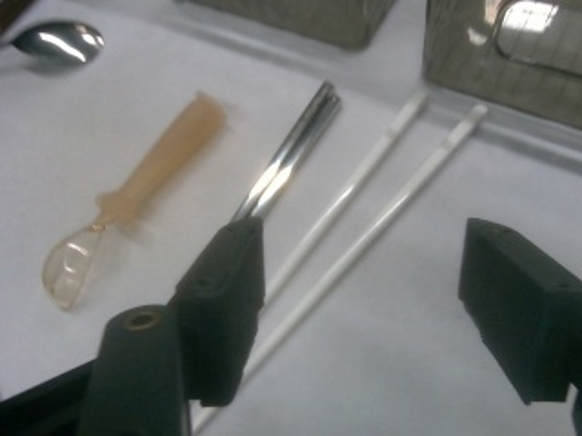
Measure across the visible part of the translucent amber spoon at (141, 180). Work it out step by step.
Real span ≈ 12.7 cm
Opposite edges: (49, 293), (210, 99)
Span in the image = √((210 - 49)² + (293 - 99)²) = 252 px
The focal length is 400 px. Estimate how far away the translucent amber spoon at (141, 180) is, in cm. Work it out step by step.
Distance = focal length · real span / span in the image = 400 · 12.7 / 252 = 20.2 cm
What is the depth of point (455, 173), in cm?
19.2
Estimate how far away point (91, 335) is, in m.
0.183
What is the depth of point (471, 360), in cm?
15.9
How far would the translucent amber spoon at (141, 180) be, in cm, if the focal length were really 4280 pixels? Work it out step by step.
Distance = focal length · real span / span in the image = 4280 · 12.7 / 252 = 215.7 cm
